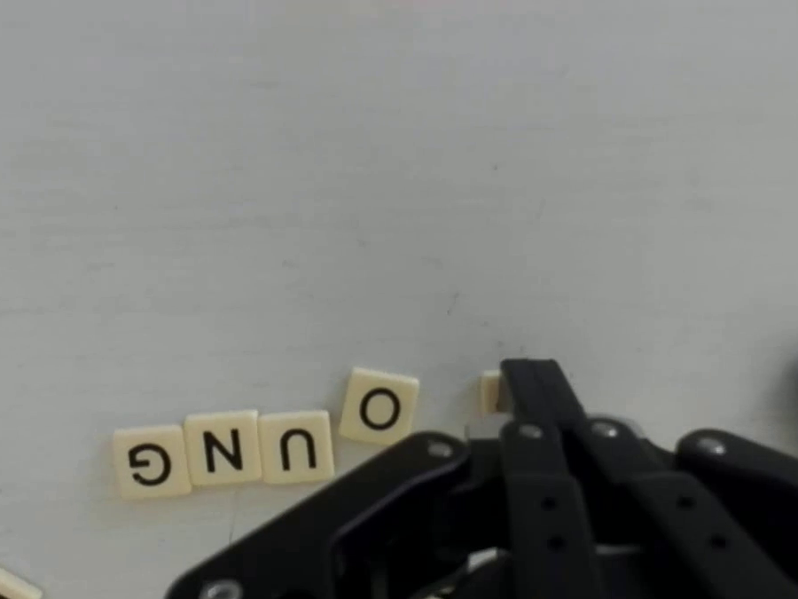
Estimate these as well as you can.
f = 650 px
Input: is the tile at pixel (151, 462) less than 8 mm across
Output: no
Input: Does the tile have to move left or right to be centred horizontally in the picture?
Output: right
